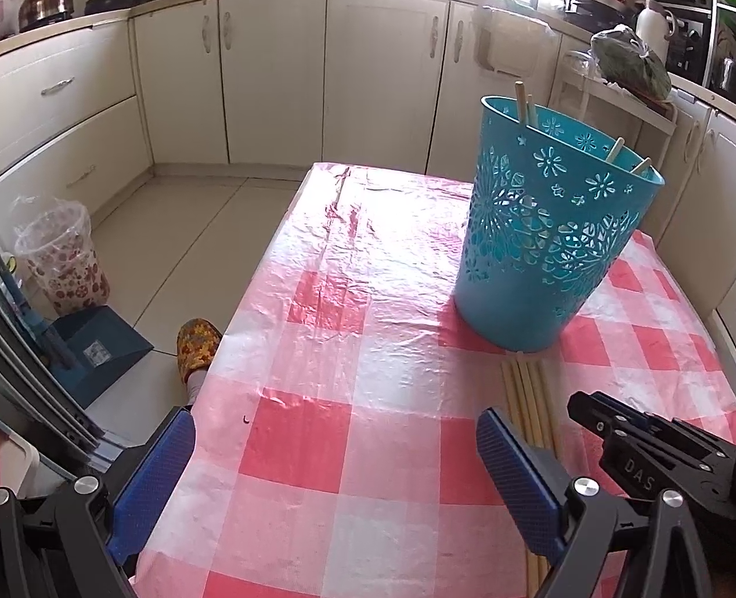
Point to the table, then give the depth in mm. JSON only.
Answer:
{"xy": [336, 514], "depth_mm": 158}

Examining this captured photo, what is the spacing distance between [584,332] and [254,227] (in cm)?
100.4

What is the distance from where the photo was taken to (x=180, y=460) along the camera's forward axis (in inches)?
3.53

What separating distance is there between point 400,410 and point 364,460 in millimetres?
41

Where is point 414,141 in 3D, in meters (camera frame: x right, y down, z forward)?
(0.165, -0.533, 1.127)

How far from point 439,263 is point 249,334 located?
0.592ft

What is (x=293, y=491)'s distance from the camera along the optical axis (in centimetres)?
16.3

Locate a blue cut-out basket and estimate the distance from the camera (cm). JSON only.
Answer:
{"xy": [551, 236], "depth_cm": 18.3}

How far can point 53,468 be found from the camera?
312 mm

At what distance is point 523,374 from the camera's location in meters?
0.241

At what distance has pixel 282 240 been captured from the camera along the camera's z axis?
0.307 meters

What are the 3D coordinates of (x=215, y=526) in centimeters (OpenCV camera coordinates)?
(-7.4, 11.3, 14.0)

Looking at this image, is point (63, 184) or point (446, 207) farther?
point (63, 184)

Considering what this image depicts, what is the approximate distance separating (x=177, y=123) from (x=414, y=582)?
1485 mm

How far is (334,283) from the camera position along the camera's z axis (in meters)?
0.282

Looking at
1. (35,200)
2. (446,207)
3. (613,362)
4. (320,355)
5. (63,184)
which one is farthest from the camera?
(63,184)

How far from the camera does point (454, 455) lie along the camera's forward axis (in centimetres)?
19.1

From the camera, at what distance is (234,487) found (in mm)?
158

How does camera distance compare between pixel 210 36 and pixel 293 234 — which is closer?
pixel 293 234
